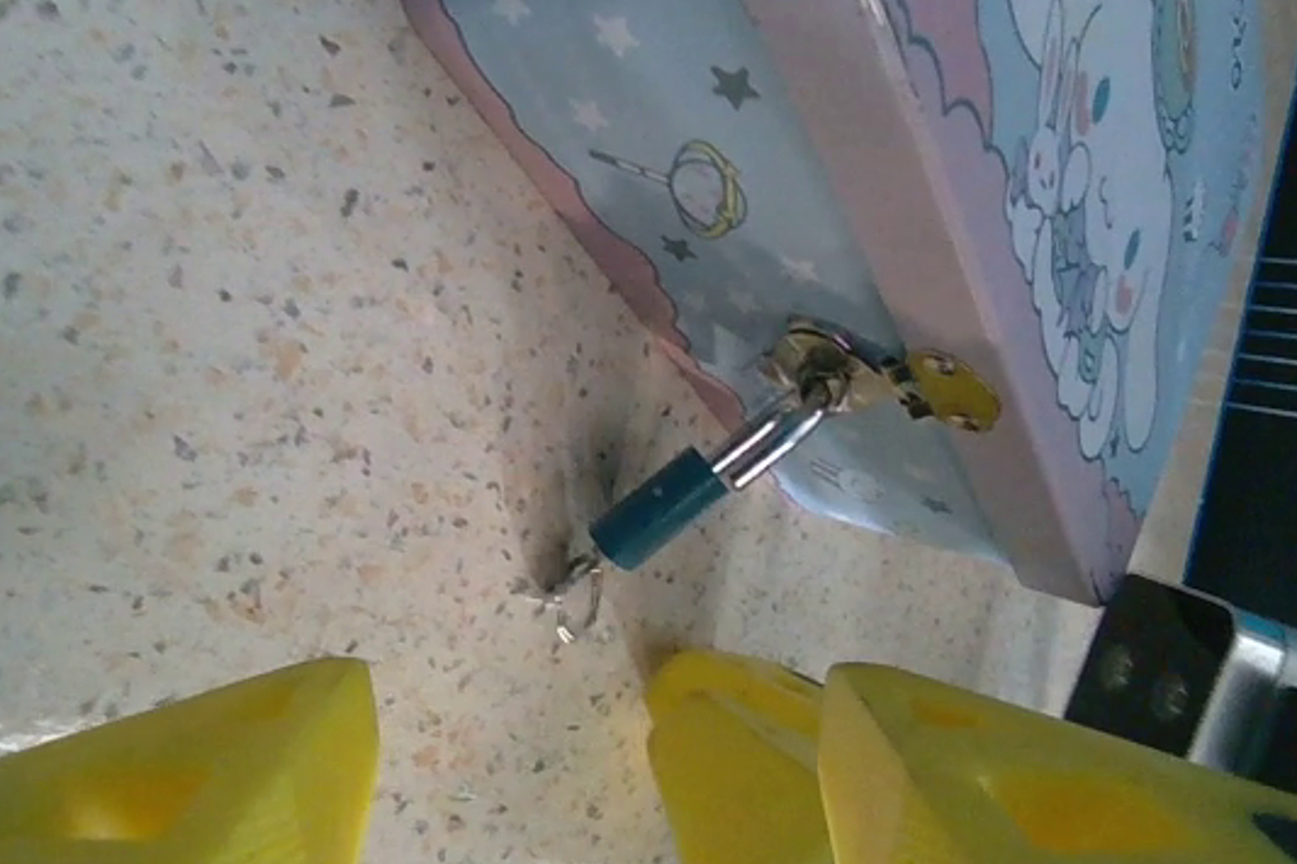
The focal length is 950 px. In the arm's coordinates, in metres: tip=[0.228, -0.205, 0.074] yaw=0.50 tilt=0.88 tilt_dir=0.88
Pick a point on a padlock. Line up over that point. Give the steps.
Padlock: pixel (663, 502)
Spot straight below the gripper: (265, 542)
Offset right in the picture ~ 0.062 m
Offset up in the picture ~ -0.005 m, after correcting for the viewing angle (in raw pixels, the point is above the landing spot)
Picture right, in the arm's axes = (cos(yaw), sin(yaw)) = (cos(0.50), sin(0.50)) = (0.878, 0.479)
Picture up, in the arm's axes = (-sin(yaw), cos(yaw)) = (-0.479, 0.878)
Move = offset right * picture right + offset up * picture up = 0.062 * (0.878, 0.479) + (-0.005) * (-0.479, 0.878) = (0.057, 0.025) m
Target = tip + move = (0.228, -0.205) + (0.057, 0.025) = (0.285, -0.180) m
Length of the move = sqrt(0.057**2 + 0.025**2) = 0.062 m
Lined up to begin with (within 0.02 m)? 0.062 >= 0.02, so no
